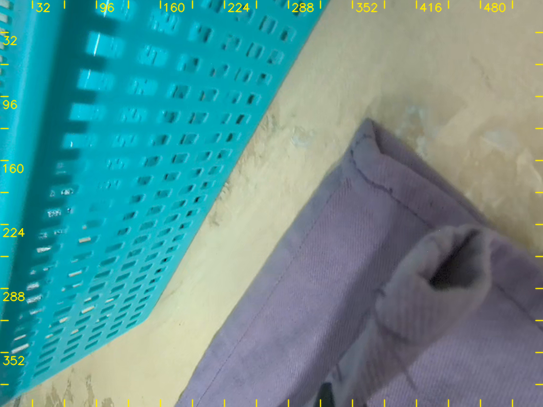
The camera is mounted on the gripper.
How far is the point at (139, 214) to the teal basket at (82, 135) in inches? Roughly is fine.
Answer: 2 inches
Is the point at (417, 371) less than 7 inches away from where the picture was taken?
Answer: Yes
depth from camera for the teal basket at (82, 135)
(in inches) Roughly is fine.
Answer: 5 inches
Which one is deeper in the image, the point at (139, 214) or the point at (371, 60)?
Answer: The point at (139, 214)
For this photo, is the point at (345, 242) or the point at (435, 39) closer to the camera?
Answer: The point at (435, 39)
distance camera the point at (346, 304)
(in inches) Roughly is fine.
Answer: 6 inches
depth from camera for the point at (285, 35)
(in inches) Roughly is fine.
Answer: 6 inches
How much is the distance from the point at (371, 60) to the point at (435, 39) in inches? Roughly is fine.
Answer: 1 inch
